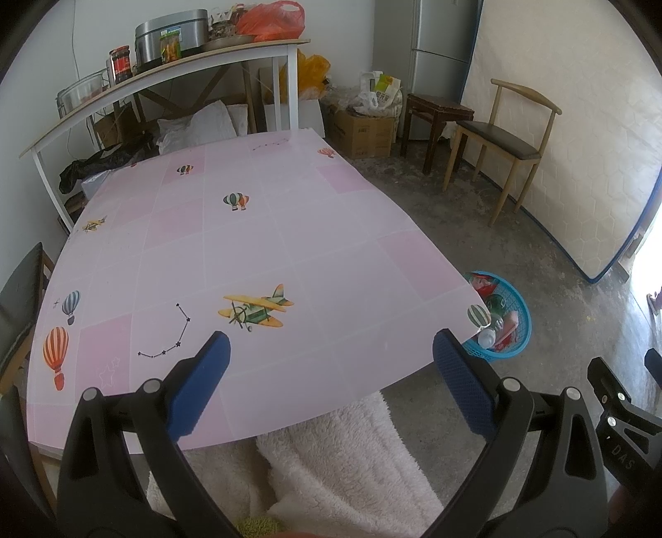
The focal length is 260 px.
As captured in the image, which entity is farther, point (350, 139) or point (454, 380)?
point (350, 139)

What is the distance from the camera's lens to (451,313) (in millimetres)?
217

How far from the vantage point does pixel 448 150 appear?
166.1 cm

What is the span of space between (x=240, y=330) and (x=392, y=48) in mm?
2095

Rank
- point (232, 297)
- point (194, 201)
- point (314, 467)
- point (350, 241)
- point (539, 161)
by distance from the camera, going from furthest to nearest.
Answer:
point (539, 161)
point (194, 201)
point (350, 241)
point (232, 297)
point (314, 467)

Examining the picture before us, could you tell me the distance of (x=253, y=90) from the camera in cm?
124.1

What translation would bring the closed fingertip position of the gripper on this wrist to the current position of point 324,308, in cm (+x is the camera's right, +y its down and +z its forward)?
(-0.7, 0.5, 9.2)

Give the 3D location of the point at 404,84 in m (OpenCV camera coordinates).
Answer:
(0.506, -1.278, 1.431)

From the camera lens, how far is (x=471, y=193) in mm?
1290

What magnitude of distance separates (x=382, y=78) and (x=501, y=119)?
916 millimetres

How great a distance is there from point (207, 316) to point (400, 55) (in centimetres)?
199.1

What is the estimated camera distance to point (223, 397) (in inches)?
6.42

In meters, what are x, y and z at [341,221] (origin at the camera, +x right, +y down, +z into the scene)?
(0.011, -0.051, 0.308)

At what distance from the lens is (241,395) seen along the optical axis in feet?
0.542

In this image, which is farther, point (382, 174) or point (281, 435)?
point (382, 174)

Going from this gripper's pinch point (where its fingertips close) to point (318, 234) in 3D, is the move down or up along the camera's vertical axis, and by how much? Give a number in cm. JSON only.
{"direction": "up", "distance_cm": 6.8}

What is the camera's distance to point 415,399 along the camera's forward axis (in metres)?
0.571

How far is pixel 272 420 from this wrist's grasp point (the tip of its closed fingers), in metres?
0.092

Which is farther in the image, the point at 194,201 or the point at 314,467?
the point at 194,201

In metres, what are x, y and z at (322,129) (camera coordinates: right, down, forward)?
(-0.067, -0.899, 1.536)

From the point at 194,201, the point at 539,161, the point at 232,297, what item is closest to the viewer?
the point at 232,297

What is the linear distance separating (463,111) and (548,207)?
0.725 meters

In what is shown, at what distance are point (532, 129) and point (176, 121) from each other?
6.458 ft

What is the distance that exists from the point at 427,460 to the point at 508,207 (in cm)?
137.5

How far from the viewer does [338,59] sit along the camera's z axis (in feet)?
5.230

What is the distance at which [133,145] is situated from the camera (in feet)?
2.586

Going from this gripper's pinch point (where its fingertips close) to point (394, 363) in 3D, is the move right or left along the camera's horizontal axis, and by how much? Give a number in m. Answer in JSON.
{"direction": "right", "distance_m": 0.049}
